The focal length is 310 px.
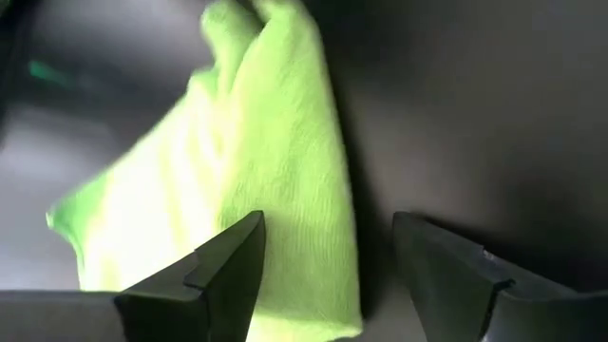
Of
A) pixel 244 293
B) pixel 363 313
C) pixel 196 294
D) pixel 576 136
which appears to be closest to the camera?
pixel 196 294

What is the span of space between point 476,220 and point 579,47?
6.6 centimetres

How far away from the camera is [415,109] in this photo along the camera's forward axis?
0.129m

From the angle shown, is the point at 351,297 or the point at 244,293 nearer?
the point at 244,293

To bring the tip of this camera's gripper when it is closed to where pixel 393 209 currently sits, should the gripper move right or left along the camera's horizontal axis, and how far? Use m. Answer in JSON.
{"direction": "right", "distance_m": 0.026}

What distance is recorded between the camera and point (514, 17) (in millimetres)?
112

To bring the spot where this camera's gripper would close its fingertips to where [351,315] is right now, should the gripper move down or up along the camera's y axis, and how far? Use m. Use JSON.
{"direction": "down", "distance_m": 0.037}

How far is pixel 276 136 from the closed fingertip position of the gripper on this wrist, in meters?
0.046

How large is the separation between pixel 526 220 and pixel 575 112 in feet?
0.126

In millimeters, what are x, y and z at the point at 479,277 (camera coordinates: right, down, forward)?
(36, 22, 64)

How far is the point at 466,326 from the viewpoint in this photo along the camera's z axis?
0.068 m

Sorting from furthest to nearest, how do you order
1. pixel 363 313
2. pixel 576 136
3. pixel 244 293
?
pixel 363 313 → pixel 576 136 → pixel 244 293

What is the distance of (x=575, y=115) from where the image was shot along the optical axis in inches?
3.89

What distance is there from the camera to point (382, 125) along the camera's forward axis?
0.135m

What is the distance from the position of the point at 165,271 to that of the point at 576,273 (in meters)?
0.114

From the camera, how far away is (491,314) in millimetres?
61

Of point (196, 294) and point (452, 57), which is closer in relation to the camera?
point (196, 294)

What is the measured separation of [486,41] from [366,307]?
116 millimetres

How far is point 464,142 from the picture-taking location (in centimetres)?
11.7

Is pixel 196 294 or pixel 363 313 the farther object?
pixel 363 313

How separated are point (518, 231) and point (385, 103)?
0.232 feet

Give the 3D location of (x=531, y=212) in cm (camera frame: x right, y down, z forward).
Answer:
(7.5, 1.3, 10.1)

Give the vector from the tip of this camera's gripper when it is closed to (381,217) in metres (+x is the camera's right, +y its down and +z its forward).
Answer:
(0.021, -0.001, 0.020)

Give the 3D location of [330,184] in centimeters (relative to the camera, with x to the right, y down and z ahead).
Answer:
(1.0, 0.4, 12.5)

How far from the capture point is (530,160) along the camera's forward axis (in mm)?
105

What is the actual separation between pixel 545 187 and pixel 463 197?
0.025 meters

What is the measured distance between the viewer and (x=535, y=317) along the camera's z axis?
0.051 metres
